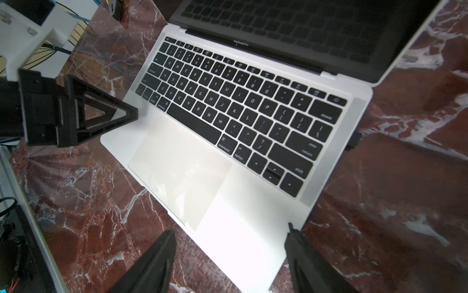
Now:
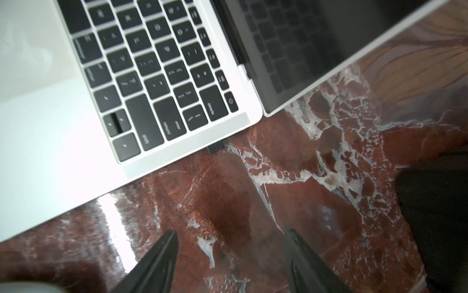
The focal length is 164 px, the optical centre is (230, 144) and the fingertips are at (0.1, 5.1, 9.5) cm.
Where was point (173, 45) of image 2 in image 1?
[269, 101]
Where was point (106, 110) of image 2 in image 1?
[262, 170]
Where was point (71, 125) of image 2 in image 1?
[249, 194]
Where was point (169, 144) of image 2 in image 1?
[317, 162]
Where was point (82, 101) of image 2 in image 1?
[245, 175]
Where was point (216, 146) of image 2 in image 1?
[354, 138]
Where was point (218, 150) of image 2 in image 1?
[357, 140]
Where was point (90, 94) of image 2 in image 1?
[246, 168]
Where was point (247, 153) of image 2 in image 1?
[383, 125]
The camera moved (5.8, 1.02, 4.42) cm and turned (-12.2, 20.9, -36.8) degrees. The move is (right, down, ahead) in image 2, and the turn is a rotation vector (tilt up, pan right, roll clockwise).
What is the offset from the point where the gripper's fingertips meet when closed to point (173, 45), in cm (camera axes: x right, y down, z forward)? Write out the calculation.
Match in image 1: (269, 101)
Lens distortion: small
With the camera's turn undone = (269, 101) rotated by (12.2, -20.9, 36.8) degrees = (242, 81)
Disparity in x = 242 - 173 = 69 px
Pixels from centre = 242 - 230 = 12 px
Depth = (focal length × move right - pixels from centre × move ahead) / disparity = (164 × 5.8 - 12 × 4.42) / 69 = (951.2 - 53.04) / 69 = 898.16 / 69 = 13.0 cm
Right of the camera ≈ -4.5 cm
Down from the camera ≈ -7.3 cm
From the fingertips = (right, down, depth) - fingertips = (-4.5, -7.3, 13.0) - (0.1, 5.1, 9.5) = (-4.6, -12.4, 3.5) cm
Between the fingers? no
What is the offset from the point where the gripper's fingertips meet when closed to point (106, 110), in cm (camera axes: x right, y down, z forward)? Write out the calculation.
Match in image 1: (262, 170)
Lens distortion: small
With the camera's turn undone = (262, 170) rotated by (12.2, -20.9, 36.8) degrees = (194, 132)
Disparity in x = 194 - 106 = 88 px
Pixels from centre = 194 - 230 = -36 px
Depth = (focal length × move right - pixels from centre × move ahead) / disparity = (164 × 5.8 - (-36) × 4.42) / 88 = (951.2 - (-159.12)) / 88 = 1110.32 / 88 = 12.6 cm
Right of the camera ≈ -9.5 cm
Down from the camera ≈ -2.4 cm
From the fingertips = (right, down, depth) - fingertips = (-9.5, -2.4, 12.6) - (0.1, 5.1, 9.5) = (-9.6, -7.5, 3.1) cm
Between the fingers? no
